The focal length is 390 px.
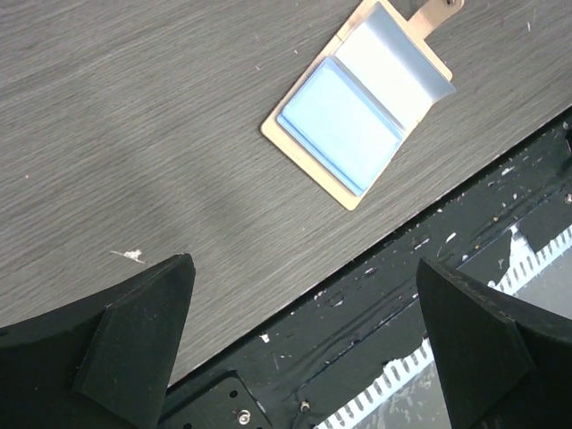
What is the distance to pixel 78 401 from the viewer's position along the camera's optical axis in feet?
0.255

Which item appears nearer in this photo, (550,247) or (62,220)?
(62,220)

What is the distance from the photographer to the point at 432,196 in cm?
35.1

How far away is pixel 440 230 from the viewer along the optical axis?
356 mm

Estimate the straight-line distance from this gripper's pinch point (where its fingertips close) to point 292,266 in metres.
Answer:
0.169

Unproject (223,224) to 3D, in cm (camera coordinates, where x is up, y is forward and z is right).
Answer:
(-0.8, 29.8, -4.7)

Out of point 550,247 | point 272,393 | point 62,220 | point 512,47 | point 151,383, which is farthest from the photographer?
point 550,247

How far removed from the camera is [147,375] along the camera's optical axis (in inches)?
4.32

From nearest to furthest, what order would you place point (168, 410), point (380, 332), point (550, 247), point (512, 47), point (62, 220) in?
point (62, 220) → point (168, 410) → point (380, 332) → point (512, 47) → point (550, 247)

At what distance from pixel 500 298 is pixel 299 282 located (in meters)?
0.233

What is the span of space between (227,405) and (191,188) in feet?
0.564

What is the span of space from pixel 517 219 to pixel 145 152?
0.356 meters

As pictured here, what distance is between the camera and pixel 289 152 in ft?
0.997

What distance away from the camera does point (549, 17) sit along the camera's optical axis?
375mm

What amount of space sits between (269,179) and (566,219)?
0.334m

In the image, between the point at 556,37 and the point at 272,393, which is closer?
the point at 272,393

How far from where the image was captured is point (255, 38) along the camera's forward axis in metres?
0.294

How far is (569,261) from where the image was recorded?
0.408 meters

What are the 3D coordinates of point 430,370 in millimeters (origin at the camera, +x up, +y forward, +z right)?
(-151, 362, 139)

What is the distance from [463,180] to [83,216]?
322 millimetres

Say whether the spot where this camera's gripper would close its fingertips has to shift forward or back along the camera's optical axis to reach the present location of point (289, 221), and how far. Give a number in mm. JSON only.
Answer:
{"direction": "forward", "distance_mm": 164}

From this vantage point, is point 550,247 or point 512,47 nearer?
point 512,47

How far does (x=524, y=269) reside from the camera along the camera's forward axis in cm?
38.8

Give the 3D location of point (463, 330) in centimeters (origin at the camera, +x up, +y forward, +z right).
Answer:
(-3.1, 10.1, 4.8)

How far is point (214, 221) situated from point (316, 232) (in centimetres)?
8.4

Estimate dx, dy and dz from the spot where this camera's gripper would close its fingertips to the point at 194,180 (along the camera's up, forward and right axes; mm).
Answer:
(43, 140, -74)

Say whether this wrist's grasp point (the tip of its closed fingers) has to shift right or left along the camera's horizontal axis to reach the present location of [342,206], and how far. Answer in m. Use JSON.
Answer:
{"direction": "right", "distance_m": 0.042}
